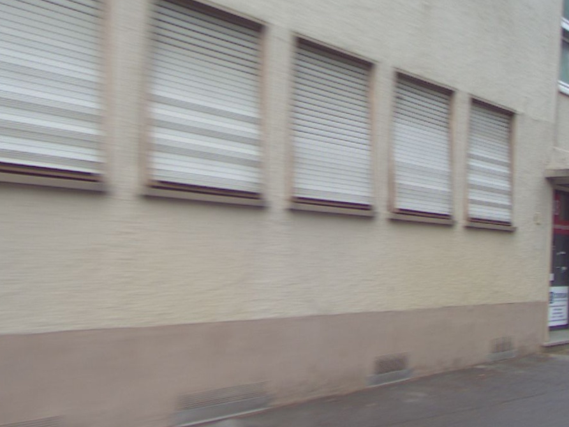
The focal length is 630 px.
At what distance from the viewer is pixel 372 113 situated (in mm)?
6310

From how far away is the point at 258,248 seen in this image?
517cm

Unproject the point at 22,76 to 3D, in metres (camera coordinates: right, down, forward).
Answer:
(-1.61, -0.81, 3.81)

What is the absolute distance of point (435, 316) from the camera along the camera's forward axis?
275 inches

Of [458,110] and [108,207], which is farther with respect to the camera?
[458,110]

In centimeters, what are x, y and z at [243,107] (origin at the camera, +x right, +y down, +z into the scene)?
(-33, -81, 512)

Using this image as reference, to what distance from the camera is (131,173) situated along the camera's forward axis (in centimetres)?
433

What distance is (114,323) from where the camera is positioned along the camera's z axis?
13.9 ft

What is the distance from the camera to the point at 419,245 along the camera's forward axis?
681 centimetres

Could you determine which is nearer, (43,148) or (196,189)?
(43,148)

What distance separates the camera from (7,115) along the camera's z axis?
12.2 feet

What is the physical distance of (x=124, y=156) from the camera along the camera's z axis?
4301mm

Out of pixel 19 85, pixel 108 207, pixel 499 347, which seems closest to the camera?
pixel 19 85

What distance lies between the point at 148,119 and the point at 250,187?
104cm

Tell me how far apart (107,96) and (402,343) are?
3939mm

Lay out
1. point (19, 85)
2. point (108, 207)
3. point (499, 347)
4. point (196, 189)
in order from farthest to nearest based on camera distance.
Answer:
1. point (499, 347)
2. point (196, 189)
3. point (108, 207)
4. point (19, 85)

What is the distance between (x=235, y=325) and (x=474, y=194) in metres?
3.80

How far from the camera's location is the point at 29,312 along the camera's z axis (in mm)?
3802

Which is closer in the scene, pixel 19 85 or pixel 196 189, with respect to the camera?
pixel 19 85

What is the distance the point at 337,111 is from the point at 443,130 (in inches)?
72.0

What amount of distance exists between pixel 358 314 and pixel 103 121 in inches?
122

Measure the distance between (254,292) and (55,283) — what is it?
1729mm

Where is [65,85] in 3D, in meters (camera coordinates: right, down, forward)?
(-1.41, -0.79, 4.02)
